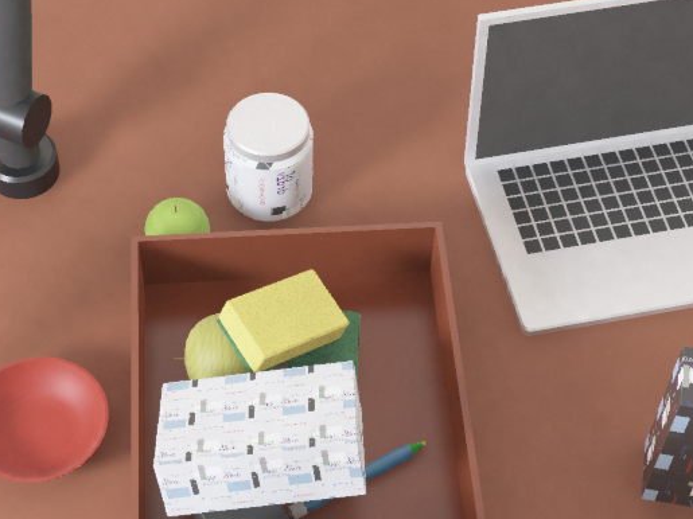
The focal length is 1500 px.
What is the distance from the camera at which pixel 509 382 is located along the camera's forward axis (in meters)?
1.446

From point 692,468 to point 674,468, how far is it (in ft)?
0.049

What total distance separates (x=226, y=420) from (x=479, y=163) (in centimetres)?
46.4

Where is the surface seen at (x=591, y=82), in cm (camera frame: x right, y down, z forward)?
(24.8, -17.9, 153.8)

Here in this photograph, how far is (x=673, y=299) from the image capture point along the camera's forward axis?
149.5 centimetres

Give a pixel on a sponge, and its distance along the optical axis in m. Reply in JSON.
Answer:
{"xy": [281, 322], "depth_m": 1.353}

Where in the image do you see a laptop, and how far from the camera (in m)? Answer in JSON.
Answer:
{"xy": [634, 153], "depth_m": 1.603}

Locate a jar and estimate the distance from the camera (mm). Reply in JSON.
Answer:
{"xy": [268, 156], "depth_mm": 1468}

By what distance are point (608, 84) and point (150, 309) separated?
518 millimetres

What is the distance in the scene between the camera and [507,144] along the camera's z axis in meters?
1.577

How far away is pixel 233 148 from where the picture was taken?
1485 mm

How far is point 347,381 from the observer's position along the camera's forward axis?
4.248ft

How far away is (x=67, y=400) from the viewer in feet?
4.630

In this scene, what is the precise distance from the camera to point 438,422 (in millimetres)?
1414

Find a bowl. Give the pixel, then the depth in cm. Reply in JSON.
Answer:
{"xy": [35, 420], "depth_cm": 140.1}

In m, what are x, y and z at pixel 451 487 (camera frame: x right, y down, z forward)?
(0.096, 0.209, 1.374)

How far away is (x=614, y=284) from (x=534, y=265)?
0.080 metres

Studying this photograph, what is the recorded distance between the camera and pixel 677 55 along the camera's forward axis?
153.7cm
